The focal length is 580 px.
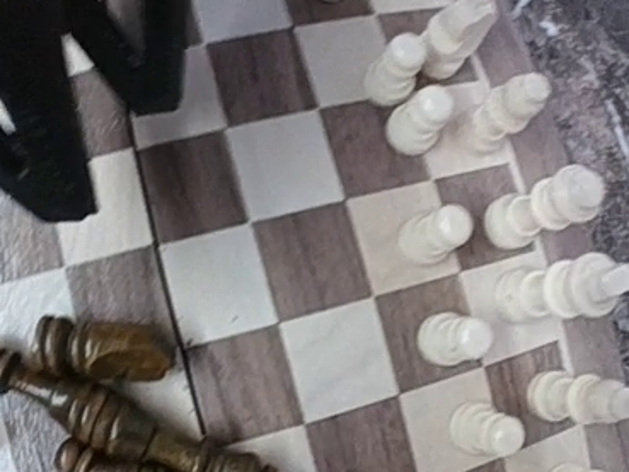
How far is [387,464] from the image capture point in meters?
0.166

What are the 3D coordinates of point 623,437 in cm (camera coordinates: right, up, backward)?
(11.2, -7.0, -18.2)

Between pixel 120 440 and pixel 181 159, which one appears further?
pixel 181 159

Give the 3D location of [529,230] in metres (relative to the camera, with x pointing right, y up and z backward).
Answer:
(0.065, 0.002, -0.170)

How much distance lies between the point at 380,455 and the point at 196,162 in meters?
0.104

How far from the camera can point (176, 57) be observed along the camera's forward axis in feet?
0.460

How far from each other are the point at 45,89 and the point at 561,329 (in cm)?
16.9

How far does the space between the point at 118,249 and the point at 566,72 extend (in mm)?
196

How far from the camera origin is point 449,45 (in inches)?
6.71

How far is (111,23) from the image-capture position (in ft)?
0.469

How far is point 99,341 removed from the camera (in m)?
0.144

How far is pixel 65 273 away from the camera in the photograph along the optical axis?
0.161 metres

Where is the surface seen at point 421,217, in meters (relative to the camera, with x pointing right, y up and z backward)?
(0.032, 0.006, -0.172)

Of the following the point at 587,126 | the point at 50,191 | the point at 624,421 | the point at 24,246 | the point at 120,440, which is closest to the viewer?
the point at 50,191

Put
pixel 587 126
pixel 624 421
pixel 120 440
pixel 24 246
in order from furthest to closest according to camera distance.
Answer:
pixel 587 126 → pixel 624 421 → pixel 24 246 → pixel 120 440

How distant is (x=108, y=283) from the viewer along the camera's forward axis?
16.2 cm

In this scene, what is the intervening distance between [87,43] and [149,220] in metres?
0.055

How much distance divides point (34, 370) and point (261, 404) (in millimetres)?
65

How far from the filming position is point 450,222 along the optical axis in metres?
0.154

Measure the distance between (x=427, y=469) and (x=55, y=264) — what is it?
0.423 feet

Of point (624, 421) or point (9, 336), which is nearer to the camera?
point (9, 336)

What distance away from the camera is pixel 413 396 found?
0.562 feet
